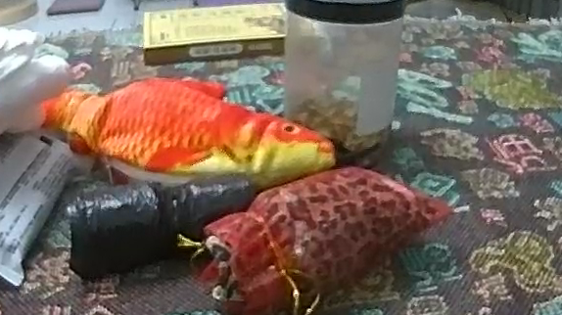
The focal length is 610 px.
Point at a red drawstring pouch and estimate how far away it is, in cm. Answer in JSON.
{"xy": [328, 237], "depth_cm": 28.7}
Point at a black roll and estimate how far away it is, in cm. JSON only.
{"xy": [142, 217], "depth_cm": 30.8}
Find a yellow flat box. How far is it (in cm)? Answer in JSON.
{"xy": [210, 31], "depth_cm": 61.9}
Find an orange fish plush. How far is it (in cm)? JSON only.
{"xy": [191, 129], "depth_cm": 36.6}
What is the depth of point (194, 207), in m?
0.318
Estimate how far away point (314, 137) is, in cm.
37.0
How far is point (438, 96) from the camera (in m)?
0.531
